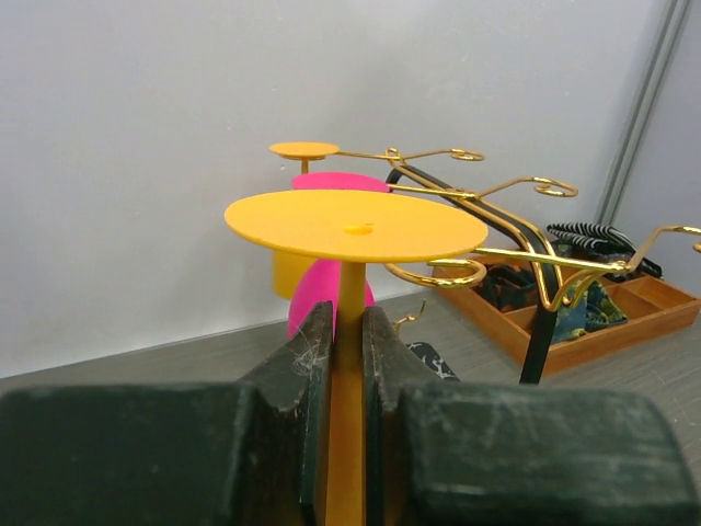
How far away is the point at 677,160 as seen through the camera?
78.6cm

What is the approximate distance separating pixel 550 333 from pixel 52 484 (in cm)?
30.3

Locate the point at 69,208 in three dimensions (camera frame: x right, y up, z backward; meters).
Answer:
(-0.332, 0.066, -0.502)

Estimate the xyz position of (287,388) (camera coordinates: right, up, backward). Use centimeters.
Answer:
(-1.1, -2.2, -7.8)

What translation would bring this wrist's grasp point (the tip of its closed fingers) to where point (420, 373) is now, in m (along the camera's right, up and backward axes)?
(0.016, -0.005, 0.061)

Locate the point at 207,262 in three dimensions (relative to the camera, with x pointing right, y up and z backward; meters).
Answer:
(-0.202, 0.003, -0.604)

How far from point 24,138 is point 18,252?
0.443 feet

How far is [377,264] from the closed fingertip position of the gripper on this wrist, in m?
0.582

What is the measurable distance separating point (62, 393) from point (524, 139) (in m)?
0.822

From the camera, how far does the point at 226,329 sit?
659mm

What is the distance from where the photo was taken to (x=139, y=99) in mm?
485

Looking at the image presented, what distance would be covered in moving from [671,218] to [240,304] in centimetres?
80.8

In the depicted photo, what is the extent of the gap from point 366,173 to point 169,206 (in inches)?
11.16

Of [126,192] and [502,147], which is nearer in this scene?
[126,192]

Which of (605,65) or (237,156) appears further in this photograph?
(605,65)

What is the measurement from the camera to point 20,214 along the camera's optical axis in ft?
1.586

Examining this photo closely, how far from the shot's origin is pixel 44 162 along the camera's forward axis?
1.549 feet

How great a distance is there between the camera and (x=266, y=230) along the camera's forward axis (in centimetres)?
11.2

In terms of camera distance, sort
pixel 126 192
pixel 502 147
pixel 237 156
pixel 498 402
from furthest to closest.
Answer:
pixel 502 147, pixel 237 156, pixel 126 192, pixel 498 402

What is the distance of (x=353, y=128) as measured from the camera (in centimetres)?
61.1

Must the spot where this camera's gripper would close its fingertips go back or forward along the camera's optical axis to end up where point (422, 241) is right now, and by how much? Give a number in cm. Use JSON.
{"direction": "back", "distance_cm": 3.9}

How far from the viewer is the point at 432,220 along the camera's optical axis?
12.7 cm

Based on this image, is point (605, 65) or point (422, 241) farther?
point (605, 65)

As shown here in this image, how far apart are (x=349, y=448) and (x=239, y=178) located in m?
0.501

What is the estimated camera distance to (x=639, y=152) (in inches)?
33.26

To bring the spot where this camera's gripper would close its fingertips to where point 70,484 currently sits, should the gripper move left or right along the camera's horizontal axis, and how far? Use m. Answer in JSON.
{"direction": "left", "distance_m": 0.018}

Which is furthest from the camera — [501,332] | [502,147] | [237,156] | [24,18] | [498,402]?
[502,147]
